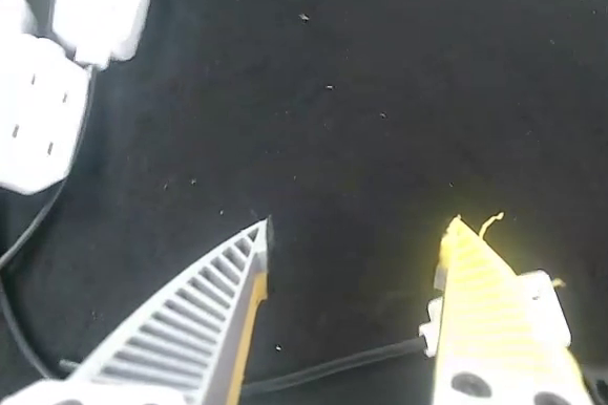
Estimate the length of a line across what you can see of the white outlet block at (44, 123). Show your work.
Actual span ≈ 5.8 cm
Endpoints: (44, 39), (44, 189)
Span in the image = 189 - 39 = 150 px
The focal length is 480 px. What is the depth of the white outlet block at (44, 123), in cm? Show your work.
Depth = focal length × actual span / span in the image = 480 × 5.8 / 150 = 18.6 cm
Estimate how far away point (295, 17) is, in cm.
24.4
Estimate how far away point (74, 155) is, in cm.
17.7
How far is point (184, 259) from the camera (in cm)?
18.3
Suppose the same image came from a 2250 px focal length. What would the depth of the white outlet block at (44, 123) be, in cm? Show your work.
Depth = focal length × actual span / span in the image = 2250 × 5.8 / 150 = 87.0 cm
